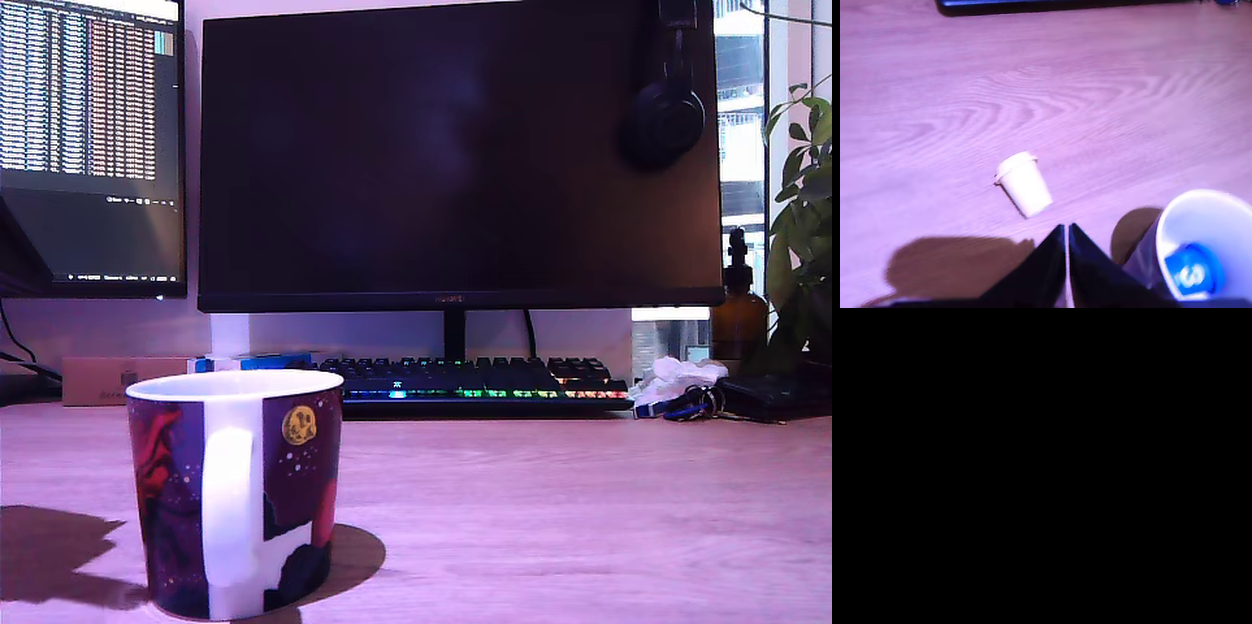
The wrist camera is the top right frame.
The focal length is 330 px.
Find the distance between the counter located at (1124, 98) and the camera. 34.8 cm
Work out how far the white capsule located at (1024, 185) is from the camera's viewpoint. 24.8 cm
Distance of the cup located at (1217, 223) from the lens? 22.3 cm
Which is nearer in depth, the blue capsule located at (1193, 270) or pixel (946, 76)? the blue capsule located at (1193, 270)
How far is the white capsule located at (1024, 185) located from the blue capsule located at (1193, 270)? 13.0 cm
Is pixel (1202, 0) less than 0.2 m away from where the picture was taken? no
